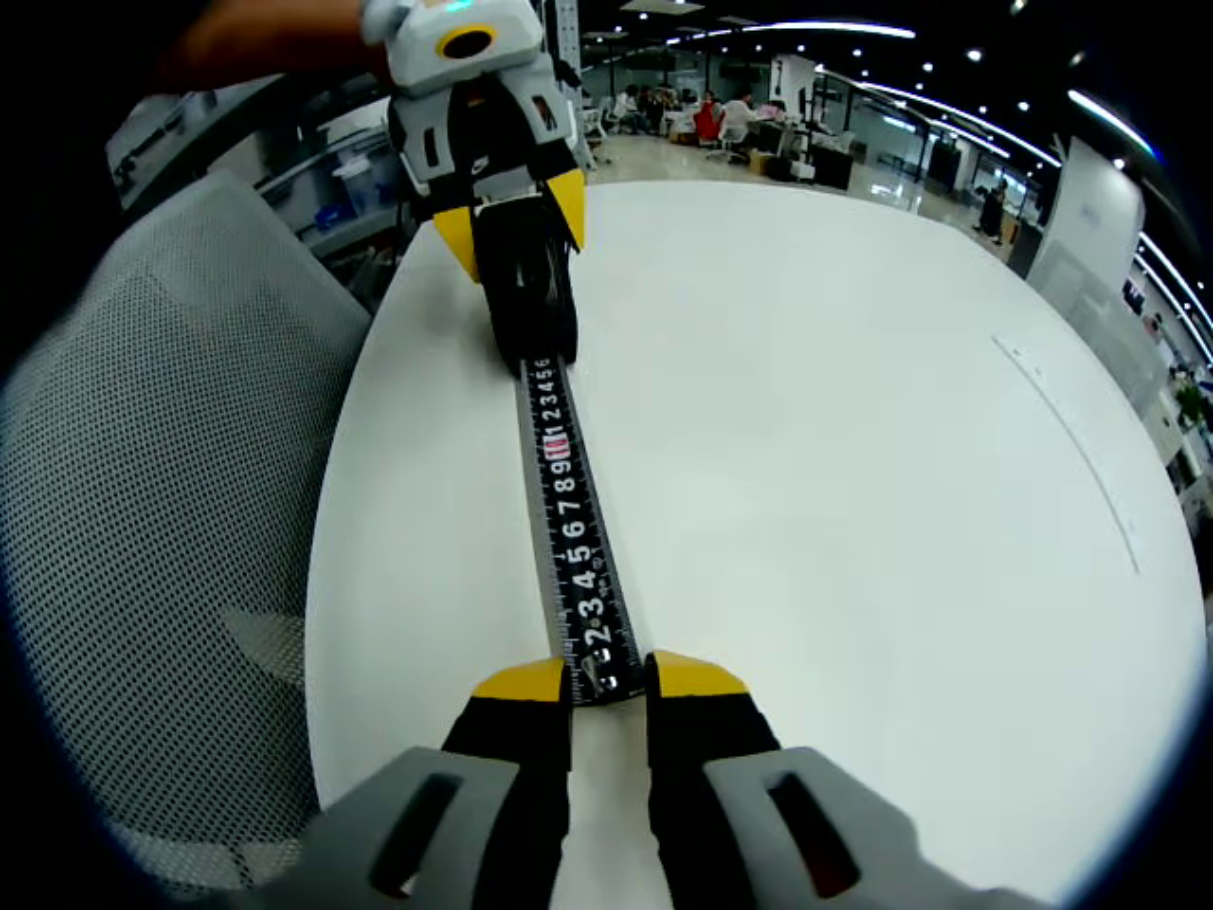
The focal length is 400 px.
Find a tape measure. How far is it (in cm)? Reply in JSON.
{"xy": [592, 620], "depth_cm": 12.0}
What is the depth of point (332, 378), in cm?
24.2
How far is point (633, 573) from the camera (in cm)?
14.5
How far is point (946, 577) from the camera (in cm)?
13.2
